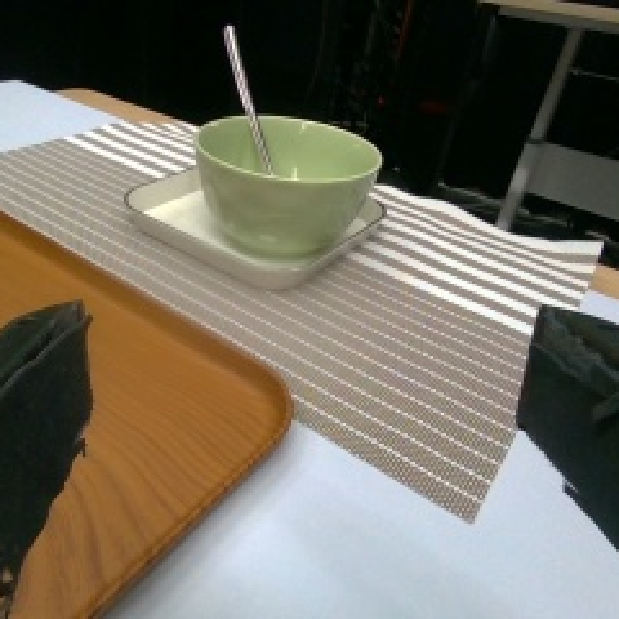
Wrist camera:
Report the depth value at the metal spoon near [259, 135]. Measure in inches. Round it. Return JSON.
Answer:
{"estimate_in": 16}
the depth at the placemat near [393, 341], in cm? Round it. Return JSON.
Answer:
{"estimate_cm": 31}
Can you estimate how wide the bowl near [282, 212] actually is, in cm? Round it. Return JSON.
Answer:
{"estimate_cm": 10}
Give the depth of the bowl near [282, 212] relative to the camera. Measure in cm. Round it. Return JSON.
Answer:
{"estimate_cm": 33}
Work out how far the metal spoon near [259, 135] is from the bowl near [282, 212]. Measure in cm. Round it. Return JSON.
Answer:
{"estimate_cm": 10}
